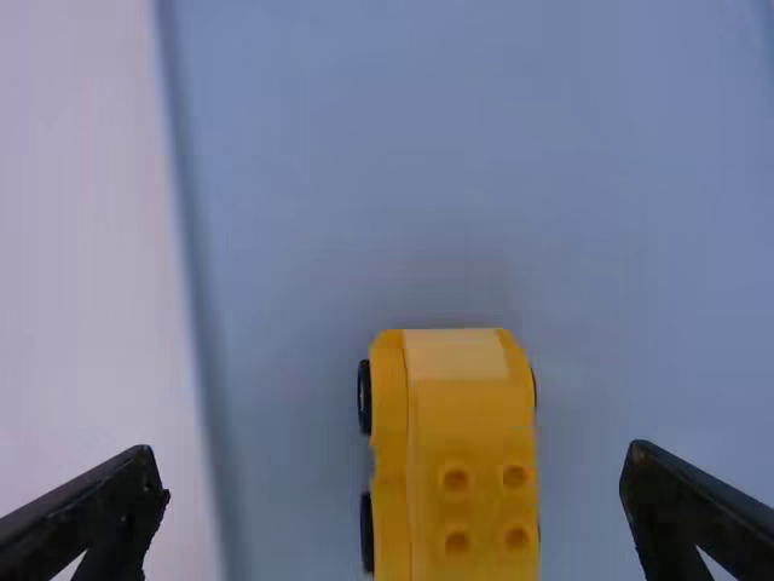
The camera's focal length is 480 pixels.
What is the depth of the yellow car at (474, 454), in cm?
13.8
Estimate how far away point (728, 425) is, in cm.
19.3
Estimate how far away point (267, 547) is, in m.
0.174
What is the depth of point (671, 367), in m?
0.192
